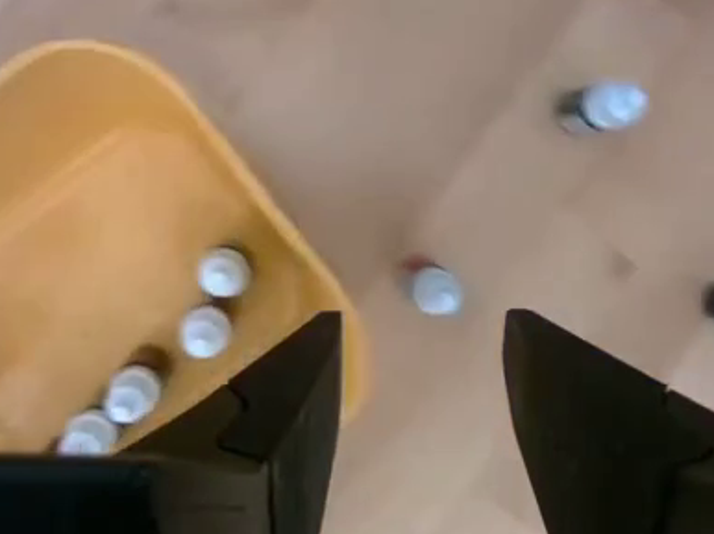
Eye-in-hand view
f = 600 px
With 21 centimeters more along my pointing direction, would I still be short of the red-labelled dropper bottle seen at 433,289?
No.

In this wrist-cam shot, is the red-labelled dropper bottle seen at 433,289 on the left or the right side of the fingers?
Right.

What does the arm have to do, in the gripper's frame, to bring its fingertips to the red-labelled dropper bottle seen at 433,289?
2.1 centimeters right, 4.2 centimeters down, 11.3 centimeters forward.

